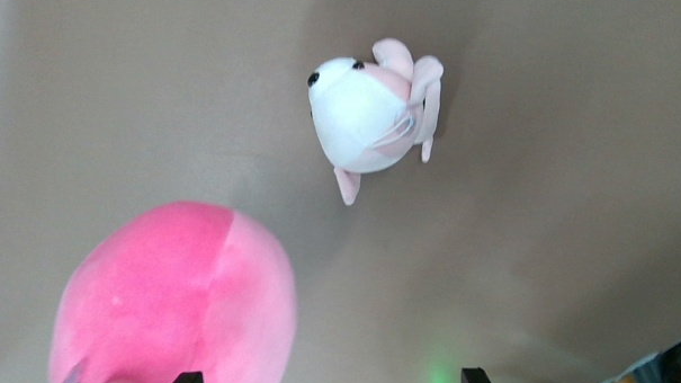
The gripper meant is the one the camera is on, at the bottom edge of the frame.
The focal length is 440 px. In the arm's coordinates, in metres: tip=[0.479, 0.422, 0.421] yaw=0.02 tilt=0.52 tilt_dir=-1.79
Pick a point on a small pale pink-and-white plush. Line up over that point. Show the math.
Small pale pink-and-white plush: pixel (366, 116)
Spot straight below the gripper: (387, 108)
Offset right in the picture: about -0.018 m
Offset up in the picture: about -0.006 m
Picture right, in the arm's axes = (cos(yaw), sin(yaw)) = (cos(0.02), sin(0.02)) = (1.000, 0.020)
Picture up, in the arm's axes = (-sin(yaw), cos(yaw)) = (-0.020, 1.000)
Move = offset right * picture right + offset up * picture up = -0.018 * (1.000, 0.020) + (-0.006) * (-0.020, 1.000) = (-0.018, -0.006) m
Target = tip + move = (0.479, 0.422) + (-0.018, -0.006) = (0.461, 0.416) m
Distance to move = sqrt((-0.018)^2 + (-0.006)^2) = 0.019 m
Lined up before moving (within 0.02 m)? 0.019 < 0.02, so yes
